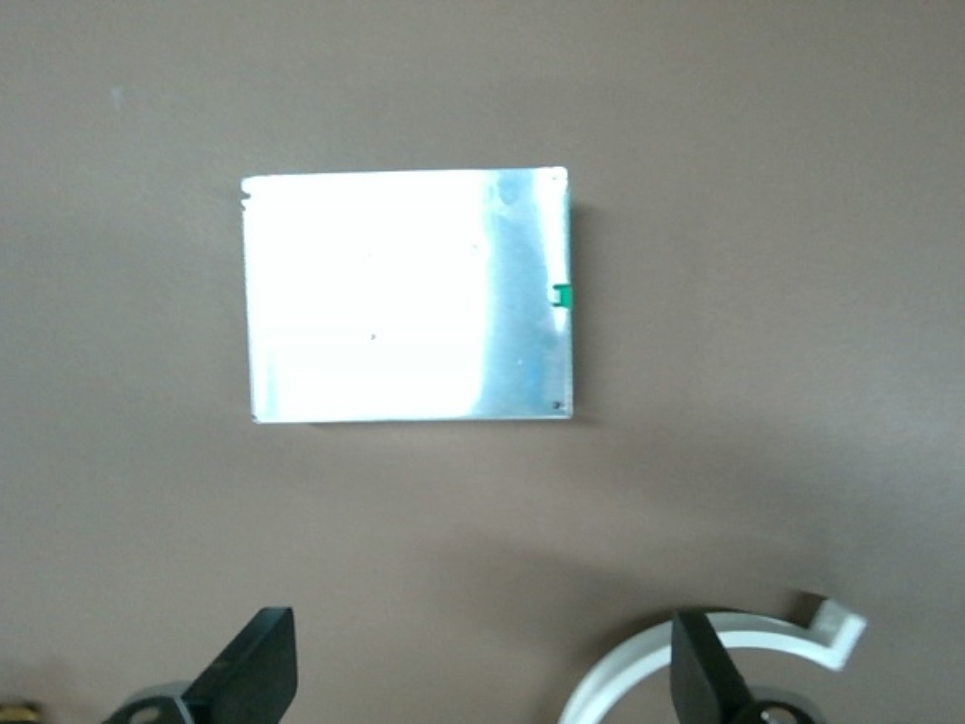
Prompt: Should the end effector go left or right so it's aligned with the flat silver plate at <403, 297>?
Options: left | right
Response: left

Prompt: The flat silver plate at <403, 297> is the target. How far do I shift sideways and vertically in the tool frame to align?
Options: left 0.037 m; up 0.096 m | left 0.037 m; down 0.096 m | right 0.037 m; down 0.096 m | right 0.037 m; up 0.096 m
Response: left 0.037 m; up 0.096 m

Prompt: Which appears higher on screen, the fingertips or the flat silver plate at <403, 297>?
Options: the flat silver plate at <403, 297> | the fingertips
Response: the flat silver plate at <403, 297>

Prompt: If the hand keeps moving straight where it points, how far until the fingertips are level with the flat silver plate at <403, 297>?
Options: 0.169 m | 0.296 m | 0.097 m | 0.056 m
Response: 0.097 m

